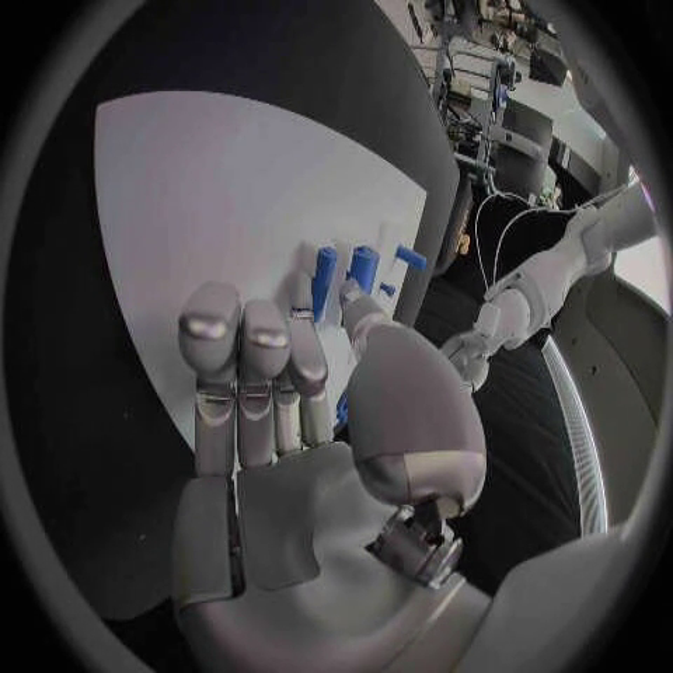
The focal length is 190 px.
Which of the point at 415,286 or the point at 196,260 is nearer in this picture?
the point at 196,260

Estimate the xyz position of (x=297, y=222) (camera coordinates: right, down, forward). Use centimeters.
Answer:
(-2.1, -5.9, 11.3)

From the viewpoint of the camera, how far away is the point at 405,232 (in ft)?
0.838

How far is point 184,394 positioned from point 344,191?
0.529 ft

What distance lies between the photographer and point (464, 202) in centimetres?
104.5

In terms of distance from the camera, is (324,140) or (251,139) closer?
(251,139)

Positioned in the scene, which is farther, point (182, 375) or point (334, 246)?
point (334, 246)

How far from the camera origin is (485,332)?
26.8cm

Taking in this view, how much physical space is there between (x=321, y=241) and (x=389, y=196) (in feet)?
0.346

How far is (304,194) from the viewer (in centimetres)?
10.7

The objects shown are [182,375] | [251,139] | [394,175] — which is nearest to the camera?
[251,139]

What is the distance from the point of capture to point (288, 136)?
8.0 cm

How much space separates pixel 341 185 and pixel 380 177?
6.0 cm

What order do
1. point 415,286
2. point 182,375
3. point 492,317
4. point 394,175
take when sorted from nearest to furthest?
point 182,375 < point 394,175 < point 492,317 < point 415,286

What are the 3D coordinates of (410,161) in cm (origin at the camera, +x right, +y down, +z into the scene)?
(10.2, -18.0, 19.2)

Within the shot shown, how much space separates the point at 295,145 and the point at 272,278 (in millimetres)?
67

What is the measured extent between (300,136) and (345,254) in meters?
0.092

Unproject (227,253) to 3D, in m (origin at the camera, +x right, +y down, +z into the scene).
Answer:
(-0.054, -0.035, 0.087)

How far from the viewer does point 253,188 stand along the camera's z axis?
81 millimetres

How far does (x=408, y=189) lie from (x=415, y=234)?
0.104 meters

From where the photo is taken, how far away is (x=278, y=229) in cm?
10.4

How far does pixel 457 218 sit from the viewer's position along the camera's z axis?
1099 millimetres

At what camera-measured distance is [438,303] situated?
1918 mm
